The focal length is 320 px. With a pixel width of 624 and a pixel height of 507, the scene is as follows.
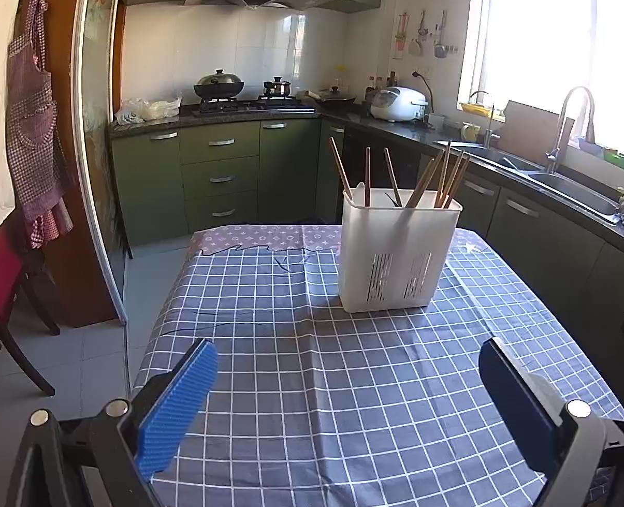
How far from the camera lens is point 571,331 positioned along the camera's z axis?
2.357ft

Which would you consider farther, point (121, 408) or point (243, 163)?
point (243, 163)

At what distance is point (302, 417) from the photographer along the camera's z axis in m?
0.286

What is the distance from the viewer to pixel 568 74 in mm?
953

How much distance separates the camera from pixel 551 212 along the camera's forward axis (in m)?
0.736

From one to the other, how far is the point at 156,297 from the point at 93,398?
65.4 centimetres

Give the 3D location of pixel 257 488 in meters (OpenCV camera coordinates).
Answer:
(-0.053, 0.201, 0.217)

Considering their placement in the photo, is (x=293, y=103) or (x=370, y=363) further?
(x=293, y=103)

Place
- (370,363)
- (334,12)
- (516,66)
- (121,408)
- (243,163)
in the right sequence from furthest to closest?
(334,12) > (243,163) > (516,66) > (370,363) > (121,408)

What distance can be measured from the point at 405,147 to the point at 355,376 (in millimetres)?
1165

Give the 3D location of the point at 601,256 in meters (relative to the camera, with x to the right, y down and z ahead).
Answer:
(0.785, 0.007, 0.601)

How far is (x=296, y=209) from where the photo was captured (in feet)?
7.034

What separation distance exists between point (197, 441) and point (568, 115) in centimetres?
168.6

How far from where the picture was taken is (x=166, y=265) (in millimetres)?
1732

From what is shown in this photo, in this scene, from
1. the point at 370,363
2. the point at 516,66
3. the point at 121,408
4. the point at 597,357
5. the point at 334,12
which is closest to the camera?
the point at 121,408

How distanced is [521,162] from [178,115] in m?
1.831

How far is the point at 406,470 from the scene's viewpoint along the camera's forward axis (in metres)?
0.231

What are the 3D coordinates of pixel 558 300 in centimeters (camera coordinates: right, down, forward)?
(75.0, 14.7, 75.6)

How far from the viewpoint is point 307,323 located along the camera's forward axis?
1.316ft

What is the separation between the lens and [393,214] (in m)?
0.345

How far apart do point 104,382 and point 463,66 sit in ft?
7.658

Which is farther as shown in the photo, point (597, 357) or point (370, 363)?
point (597, 357)

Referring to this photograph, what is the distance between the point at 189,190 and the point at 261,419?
1.677 m
